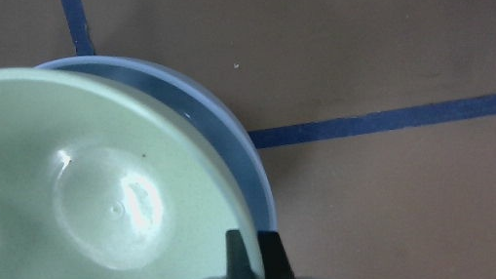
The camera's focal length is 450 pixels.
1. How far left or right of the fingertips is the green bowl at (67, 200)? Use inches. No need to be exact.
Left by 3in.
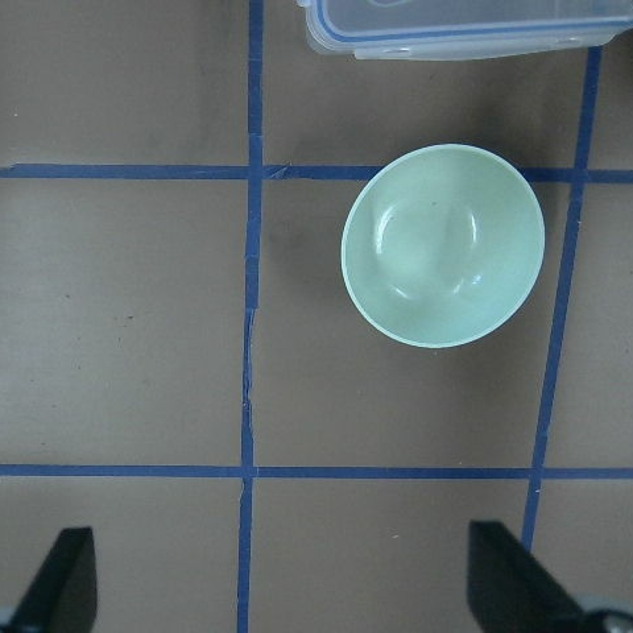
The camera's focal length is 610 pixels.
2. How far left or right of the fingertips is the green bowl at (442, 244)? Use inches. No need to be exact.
Right by 6in.
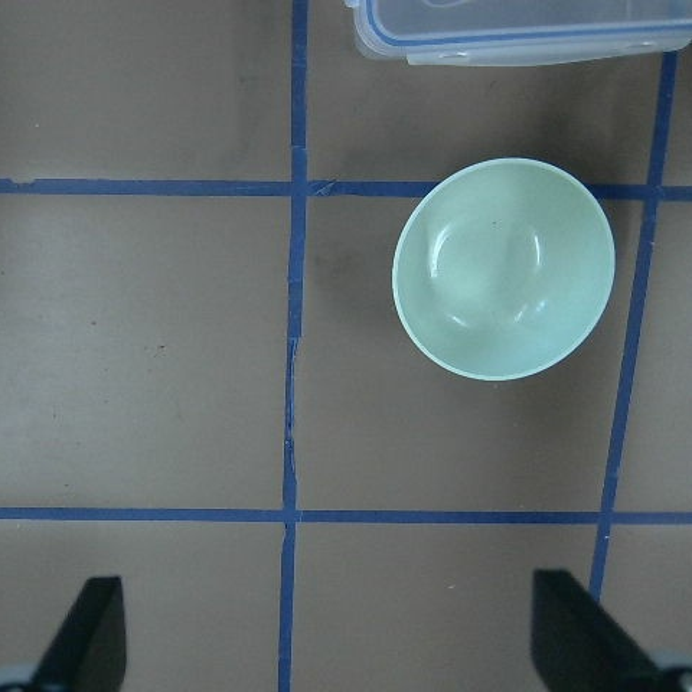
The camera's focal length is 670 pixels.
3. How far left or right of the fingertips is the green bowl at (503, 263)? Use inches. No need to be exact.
Right by 6in.
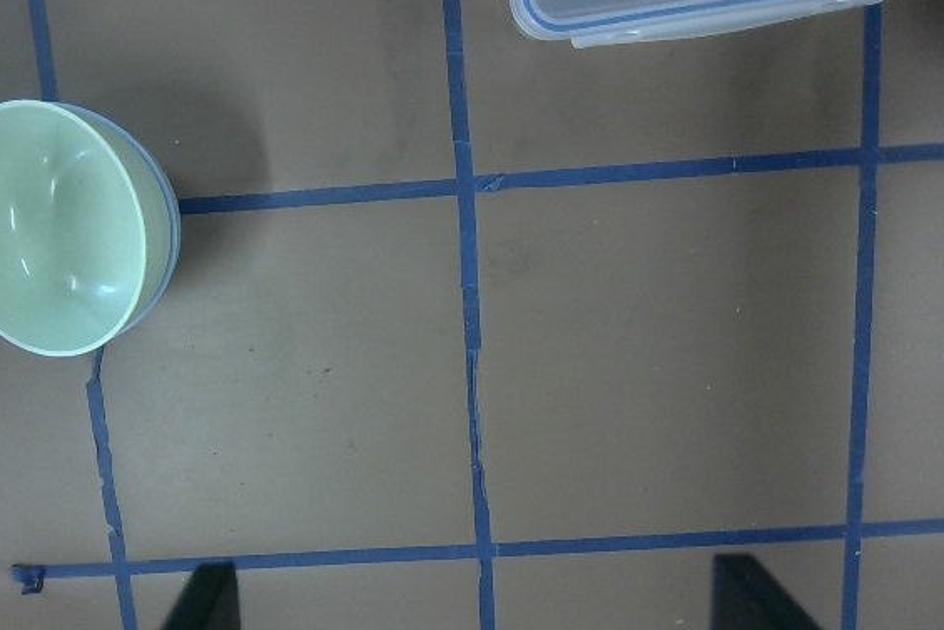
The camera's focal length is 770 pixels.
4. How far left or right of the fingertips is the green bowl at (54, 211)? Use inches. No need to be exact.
Left by 9in.
